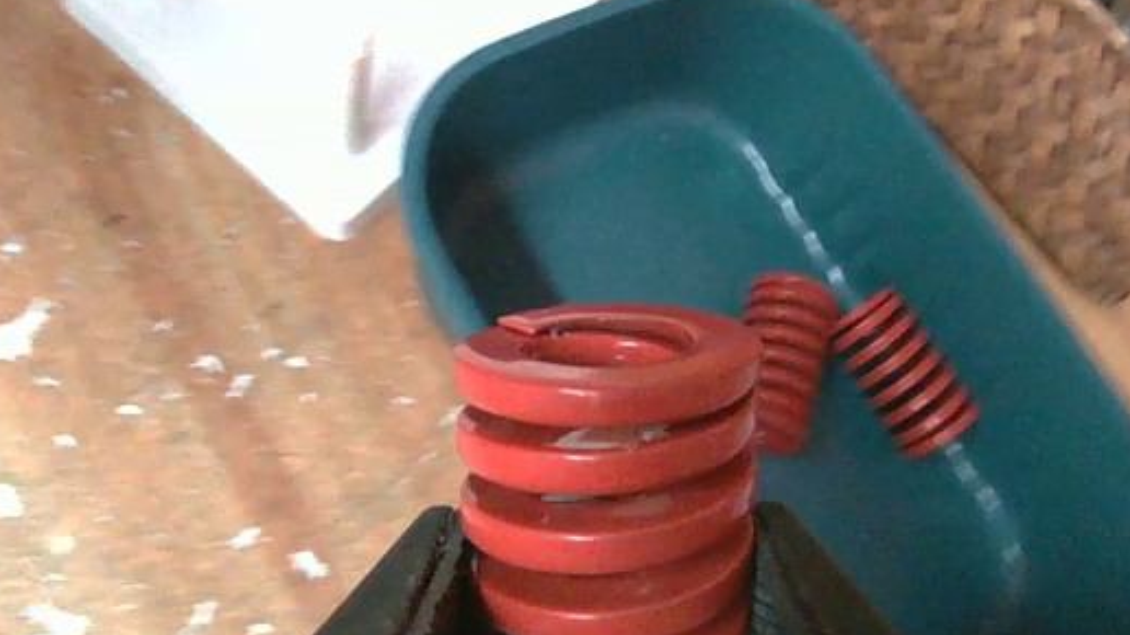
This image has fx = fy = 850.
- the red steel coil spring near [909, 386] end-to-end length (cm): 5.2
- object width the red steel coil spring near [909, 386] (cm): 2.7
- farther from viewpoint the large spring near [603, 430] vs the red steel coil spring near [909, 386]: red steel coil spring
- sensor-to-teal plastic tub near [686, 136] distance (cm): 31.5
